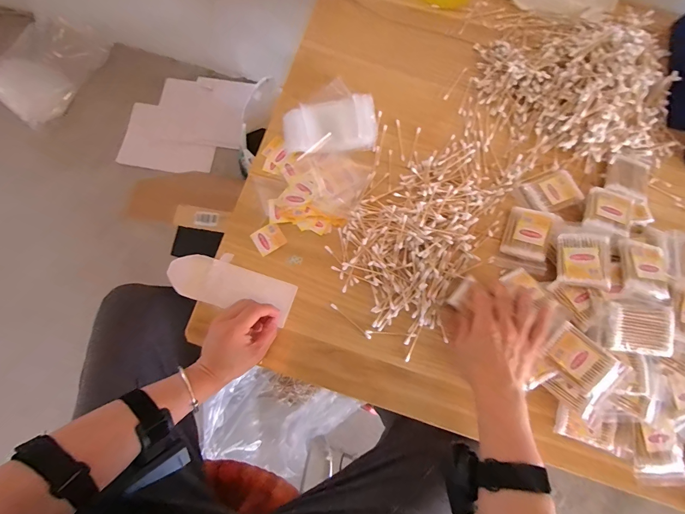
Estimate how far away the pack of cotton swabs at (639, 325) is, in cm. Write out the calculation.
Edges: (606, 325), (674, 332)
Real size ≈ 8.9 cm
Size in pixels = √((674 - 606)² + (332 - 325)²) = 68 px
Focal length ≈ 340 px
Distance = focal length · real size / size in pixels = 340 · 8.9 / 68 = 44.5 cm
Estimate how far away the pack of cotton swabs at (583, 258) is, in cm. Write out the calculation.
Edges: (584, 232), (584, 286)
Real size ≈ 7.6 cm
Size in pixels = 286 - 232 = 54 px
Distance = focal length · real size / size in pixels = 340 · 7.6 / 54 = 47.9 cm
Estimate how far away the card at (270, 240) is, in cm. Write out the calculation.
Edges: (255, 247), (281, 231)
Real size ≈ 4.8 cm
Size in pixels = √((281 - 255)² + (247 - 231)²) = 31 px
Distance = focal length · real size / size in pixels = 340 · 4.8 / 31 = 52.6 cm
